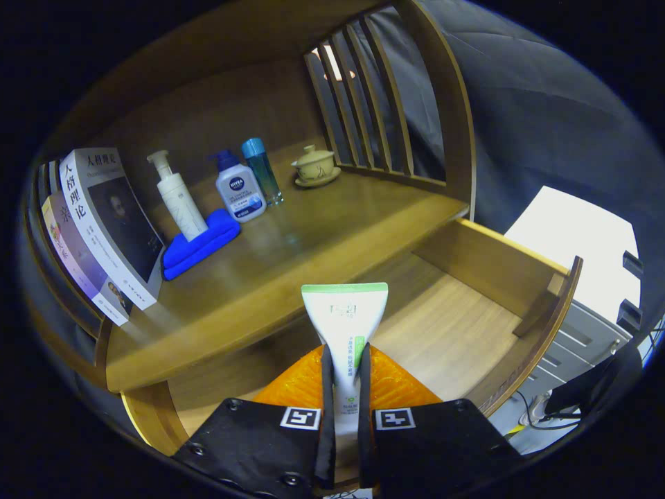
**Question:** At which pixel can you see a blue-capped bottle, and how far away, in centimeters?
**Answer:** [262, 170], 34.0 cm

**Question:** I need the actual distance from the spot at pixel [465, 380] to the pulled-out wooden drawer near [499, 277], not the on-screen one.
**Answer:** Best guess: 13.7 cm.

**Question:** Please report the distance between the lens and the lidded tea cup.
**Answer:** Roughly 37.4 cm from the viewpoint.

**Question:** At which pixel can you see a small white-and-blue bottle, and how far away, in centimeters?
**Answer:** [239, 188], 31.8 cm

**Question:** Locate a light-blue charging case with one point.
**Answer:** There isn't a light-blue charging case in this view.

